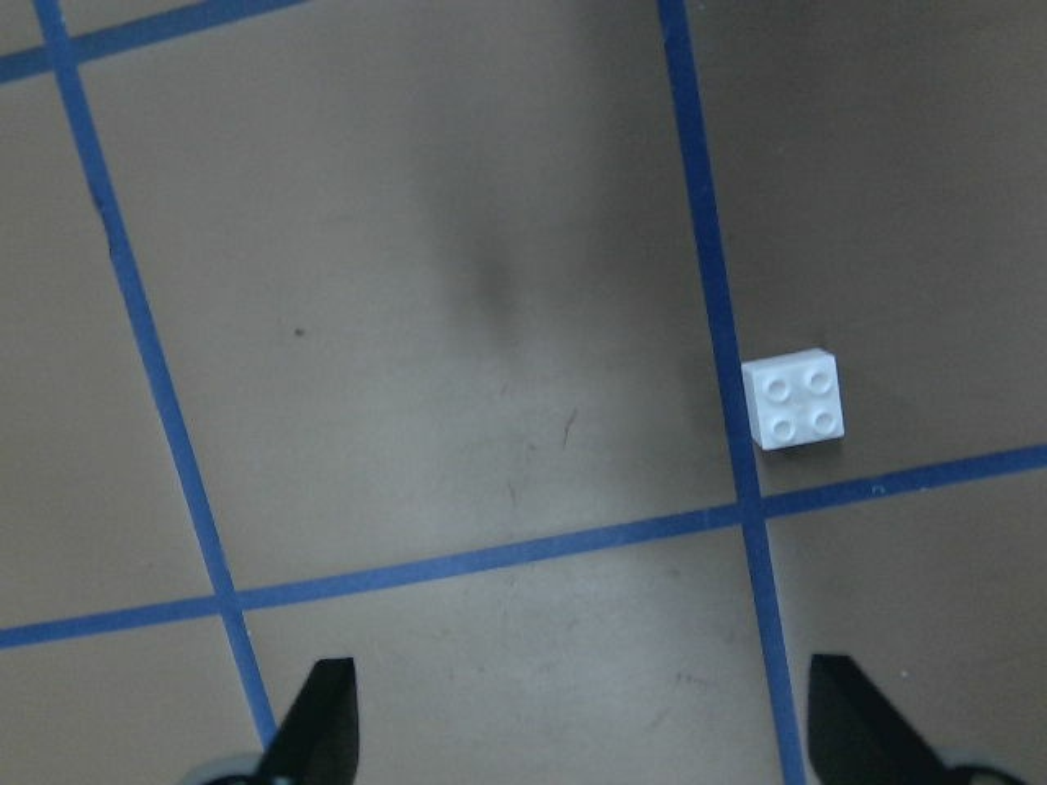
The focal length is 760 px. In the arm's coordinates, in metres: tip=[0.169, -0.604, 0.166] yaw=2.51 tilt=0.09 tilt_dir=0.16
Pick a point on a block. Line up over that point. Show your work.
Block: at (790, 388)
Going straight down, the gripper lands at: (583, 459)
Error right in the image: about 0.081 m
Error up in the image: about 0.033 m
Image right, in the arm's axes = (cos(yaw), sin(yaw)) = (cos(2.51), sin(2.51)) = (-0.807, 0.590)
Image up, in the arm's axes = (-sin(yaw), cos(yaw)) = (-0.590, -0.807)
Move = error right * image right + error up * image up = 0.081 * (-0.807, 0.590) + 0.033 * (-0.590, -0.807) = (-0.085, 0.021) m
New position = tip + move = (0.169, -0.604) + (-0.085, 0.021) = (0.084, -0.583) m
Length of the move = sqrt((-0.085)^2 + 0.021^2) = 0.088 m
Lined up before moving (within 0.02 m)? 0.088 >= 0.02, so no
